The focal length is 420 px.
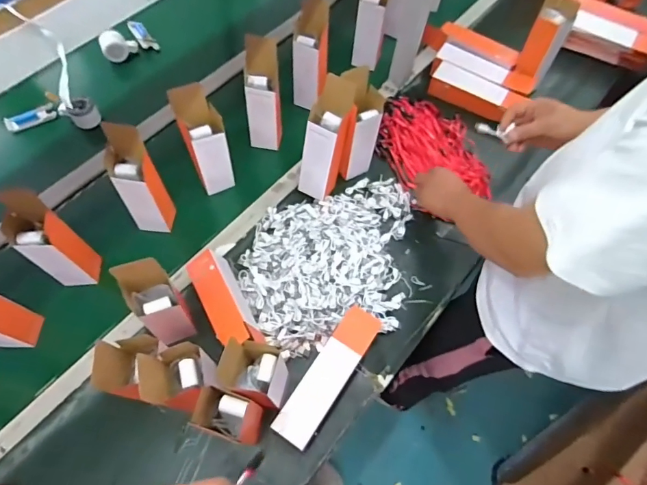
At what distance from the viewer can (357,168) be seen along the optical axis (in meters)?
0.951

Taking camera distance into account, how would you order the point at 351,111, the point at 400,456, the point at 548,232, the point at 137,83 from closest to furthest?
the point at 548,232 → the point at 351,111 → the point at 137,83 → the point at 400,456

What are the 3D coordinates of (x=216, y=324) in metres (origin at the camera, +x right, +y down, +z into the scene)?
(-0.183, 0.140, 0.712)

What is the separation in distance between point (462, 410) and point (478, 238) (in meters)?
1.076

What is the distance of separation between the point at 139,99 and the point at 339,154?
66.5cm

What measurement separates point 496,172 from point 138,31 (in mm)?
977

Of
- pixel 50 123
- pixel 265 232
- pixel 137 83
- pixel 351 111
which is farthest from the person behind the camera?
pixel 137 83

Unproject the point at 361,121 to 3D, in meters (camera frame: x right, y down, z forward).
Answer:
(0.073, -0.233, 0.824)

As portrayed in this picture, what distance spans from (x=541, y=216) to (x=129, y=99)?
1109 mm

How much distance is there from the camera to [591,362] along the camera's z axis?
648 millimetres

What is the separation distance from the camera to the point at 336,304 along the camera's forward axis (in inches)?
30.44

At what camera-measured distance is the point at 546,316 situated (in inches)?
24.34

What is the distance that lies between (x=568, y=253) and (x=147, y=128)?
0.907m

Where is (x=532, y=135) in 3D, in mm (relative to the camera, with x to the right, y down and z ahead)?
(353, -179, 718)

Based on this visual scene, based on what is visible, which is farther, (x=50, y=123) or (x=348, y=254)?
(x=50, y=123)

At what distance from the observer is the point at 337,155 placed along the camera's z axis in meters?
0.865

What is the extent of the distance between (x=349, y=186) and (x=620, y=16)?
0.893 m

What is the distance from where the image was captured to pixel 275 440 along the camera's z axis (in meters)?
0.702

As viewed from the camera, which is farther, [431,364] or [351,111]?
[431,364]

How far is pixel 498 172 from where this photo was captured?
3.373 feet

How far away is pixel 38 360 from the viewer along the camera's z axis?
33.90 inches

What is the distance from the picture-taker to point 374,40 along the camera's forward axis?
3.451 feet
